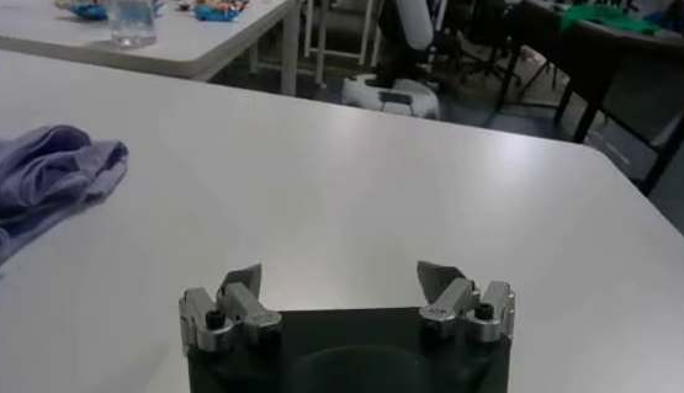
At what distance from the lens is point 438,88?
333.6cm

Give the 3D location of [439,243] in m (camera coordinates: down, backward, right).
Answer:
(0.039, -0.333, 0.080)

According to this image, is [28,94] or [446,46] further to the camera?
[446,46]

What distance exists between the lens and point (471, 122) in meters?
2.807

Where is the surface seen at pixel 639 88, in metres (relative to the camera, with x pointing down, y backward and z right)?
(-0.525, -1.955, 1.441)

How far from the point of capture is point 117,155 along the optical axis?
36.5 centimetres

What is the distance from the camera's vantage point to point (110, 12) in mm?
659

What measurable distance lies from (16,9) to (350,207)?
840 mm

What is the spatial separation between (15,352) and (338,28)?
435.7 cm

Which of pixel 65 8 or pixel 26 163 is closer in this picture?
pixel 26 163

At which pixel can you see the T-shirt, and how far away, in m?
(25, 184), 0.294 m

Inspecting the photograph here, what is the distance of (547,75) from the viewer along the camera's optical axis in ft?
12.917

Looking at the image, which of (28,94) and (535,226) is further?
(28,94)

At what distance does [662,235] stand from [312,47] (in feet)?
12.540

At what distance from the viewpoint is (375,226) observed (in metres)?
0.344

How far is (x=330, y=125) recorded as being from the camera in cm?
50.5

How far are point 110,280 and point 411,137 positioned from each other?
360mm

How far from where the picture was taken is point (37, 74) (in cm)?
53.0
